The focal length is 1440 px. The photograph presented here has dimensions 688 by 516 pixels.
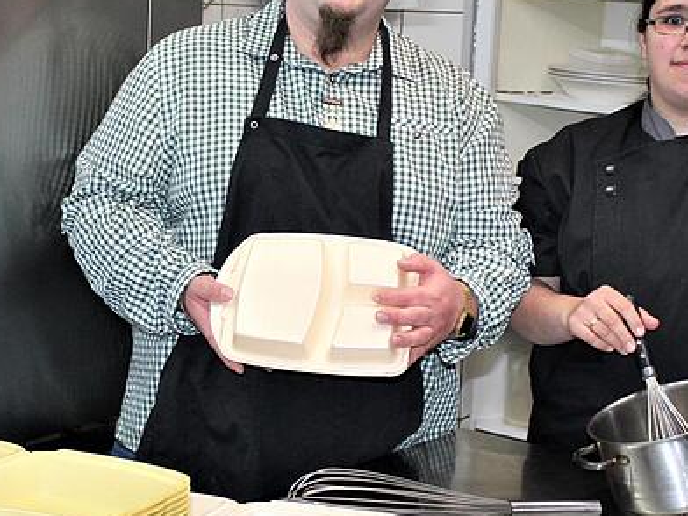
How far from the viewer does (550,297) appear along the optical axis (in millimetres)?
2037

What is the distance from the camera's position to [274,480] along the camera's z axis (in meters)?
1.86

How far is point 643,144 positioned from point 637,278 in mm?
205

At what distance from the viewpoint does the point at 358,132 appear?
1.93 metres

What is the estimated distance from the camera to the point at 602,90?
10.5ft

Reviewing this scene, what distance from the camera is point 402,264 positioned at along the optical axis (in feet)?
5.42

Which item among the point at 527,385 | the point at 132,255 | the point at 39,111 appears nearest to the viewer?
the point at 132,255

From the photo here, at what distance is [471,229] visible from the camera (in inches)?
77.5

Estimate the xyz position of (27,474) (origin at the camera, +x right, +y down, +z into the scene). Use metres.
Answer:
(-0.24, 0.17, 1.10)

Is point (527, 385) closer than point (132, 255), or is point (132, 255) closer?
point (132, 255)

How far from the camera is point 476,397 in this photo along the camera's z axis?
3.38 metres

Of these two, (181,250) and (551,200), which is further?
(551,200)

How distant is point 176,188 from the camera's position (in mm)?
1911

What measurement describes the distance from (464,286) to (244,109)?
38cm

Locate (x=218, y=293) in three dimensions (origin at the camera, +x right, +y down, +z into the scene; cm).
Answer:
(-14, 4, 163)

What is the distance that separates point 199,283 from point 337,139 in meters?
0.33

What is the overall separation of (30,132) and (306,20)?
1.56ft

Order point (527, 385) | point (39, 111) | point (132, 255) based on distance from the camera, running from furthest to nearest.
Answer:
point (527, 385) > point (39, 111) > point (132, 255)

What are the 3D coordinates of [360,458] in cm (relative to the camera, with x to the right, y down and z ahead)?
(2, 26, 188)

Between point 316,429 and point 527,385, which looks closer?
point 316,429

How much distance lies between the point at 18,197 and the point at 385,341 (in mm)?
740

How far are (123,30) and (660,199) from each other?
0.87m

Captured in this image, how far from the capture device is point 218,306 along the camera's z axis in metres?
1.66
